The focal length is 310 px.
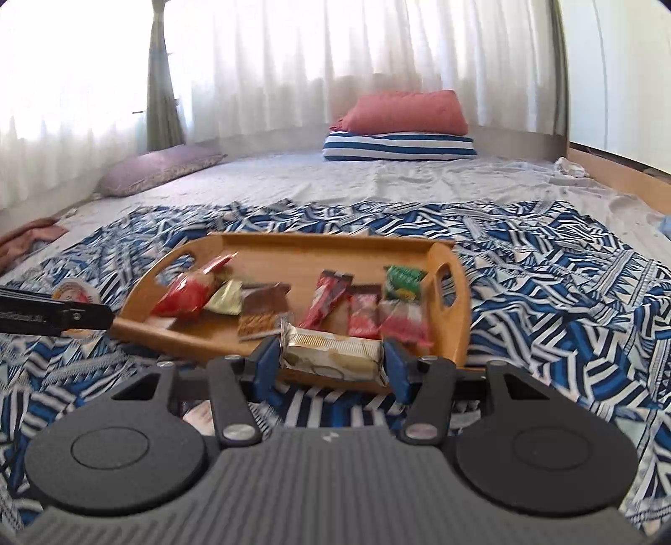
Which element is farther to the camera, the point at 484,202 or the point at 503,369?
the point at 484,202

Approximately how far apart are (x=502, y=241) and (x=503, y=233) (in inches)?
0.73

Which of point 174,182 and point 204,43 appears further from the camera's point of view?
point 204,43

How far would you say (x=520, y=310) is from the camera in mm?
279

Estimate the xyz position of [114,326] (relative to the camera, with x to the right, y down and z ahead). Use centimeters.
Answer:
(-23.3, 6.4, 27.2)

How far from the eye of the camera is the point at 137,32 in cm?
121.1

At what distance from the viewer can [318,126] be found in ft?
5.137

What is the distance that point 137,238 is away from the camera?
1.857 feet

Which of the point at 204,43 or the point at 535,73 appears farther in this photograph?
the point at 204,43

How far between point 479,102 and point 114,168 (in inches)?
74.49

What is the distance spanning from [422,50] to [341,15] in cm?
46.4

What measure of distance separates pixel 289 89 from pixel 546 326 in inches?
65.64

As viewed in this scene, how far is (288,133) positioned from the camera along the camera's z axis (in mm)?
1612

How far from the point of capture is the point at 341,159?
1253 millimetres

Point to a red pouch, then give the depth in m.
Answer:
(185, 296), 0.291 m

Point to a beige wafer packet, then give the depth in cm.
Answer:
(331, 354), 13.5 cm

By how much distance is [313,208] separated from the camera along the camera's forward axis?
632mm

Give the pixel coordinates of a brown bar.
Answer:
(262, 310)

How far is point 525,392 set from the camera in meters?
0.069

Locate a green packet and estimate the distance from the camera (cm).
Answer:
(403,281), 31.4 cm

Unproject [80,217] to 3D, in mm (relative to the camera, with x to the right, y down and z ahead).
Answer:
(-979, -192, 913)
